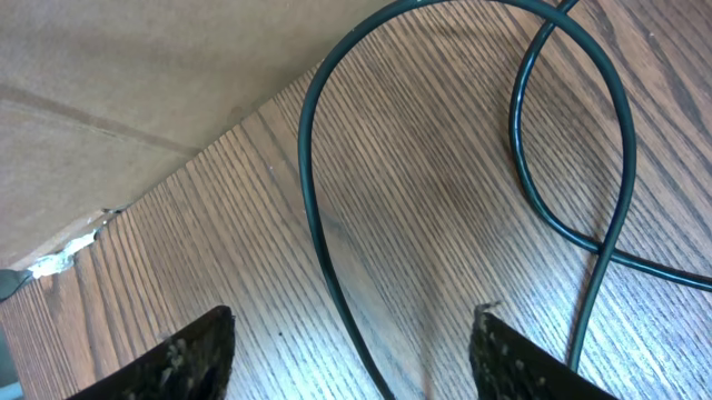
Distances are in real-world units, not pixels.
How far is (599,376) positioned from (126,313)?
0.870ft

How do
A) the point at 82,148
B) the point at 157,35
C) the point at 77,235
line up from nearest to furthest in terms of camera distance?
the point at 157,35 → the point at 82,148 → the point at 77,235

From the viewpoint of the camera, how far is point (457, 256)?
0.175m

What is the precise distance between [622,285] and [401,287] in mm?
97

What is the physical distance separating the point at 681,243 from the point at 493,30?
125 mm

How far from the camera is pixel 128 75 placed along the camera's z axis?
151mm

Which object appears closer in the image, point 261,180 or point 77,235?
point 261,180

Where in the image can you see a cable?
(313,211)

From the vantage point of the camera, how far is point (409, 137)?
7.27 inches

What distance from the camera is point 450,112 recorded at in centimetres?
17.9

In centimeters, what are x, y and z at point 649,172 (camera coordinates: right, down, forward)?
(12.5, -1.2, 15.3)

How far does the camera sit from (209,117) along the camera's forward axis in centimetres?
20.2

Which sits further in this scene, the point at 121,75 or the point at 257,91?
the point at 257,91

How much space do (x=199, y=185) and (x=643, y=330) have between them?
0.776 ft

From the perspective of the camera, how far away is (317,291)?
195mm

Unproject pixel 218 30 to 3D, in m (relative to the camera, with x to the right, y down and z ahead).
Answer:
(-0.060, -0.074, 0.155)

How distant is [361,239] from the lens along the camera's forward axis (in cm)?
19.0

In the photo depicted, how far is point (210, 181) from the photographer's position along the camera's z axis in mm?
218
